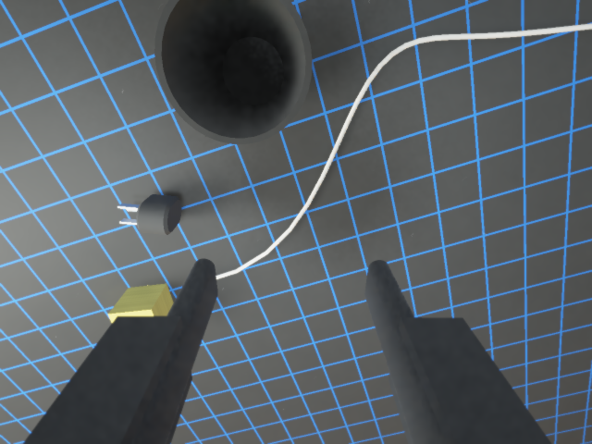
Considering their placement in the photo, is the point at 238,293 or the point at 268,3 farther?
the point at 238,293

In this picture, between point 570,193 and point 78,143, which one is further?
point 570,193

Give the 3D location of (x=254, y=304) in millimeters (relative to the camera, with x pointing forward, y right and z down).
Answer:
(307, -41, 82)

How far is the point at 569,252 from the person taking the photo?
0.292 metres

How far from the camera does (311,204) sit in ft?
0.869

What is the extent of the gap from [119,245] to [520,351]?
430 millimetres

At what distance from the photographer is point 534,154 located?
0.828 ft

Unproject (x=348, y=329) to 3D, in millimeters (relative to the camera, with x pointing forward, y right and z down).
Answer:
(323, 55, 113)

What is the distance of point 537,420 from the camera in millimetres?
394

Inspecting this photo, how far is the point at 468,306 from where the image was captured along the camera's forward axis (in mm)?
315

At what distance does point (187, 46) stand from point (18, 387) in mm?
416

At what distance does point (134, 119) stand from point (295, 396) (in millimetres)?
333

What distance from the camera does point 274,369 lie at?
13.54 inches

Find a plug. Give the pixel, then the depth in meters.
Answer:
(155,214), 0.226 meters

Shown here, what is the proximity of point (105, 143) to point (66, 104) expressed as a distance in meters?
0.036

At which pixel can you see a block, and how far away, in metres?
(143, 302), 0.270 metres

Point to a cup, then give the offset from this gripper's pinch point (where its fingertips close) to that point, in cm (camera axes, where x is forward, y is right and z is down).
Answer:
(234,66), offset (8.6, -4.1, -13.4)

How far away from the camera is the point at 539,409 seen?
38.5 centimetres

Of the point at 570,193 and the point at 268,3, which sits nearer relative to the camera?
the point at 268,3

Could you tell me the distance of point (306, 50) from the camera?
13.8 centimetres
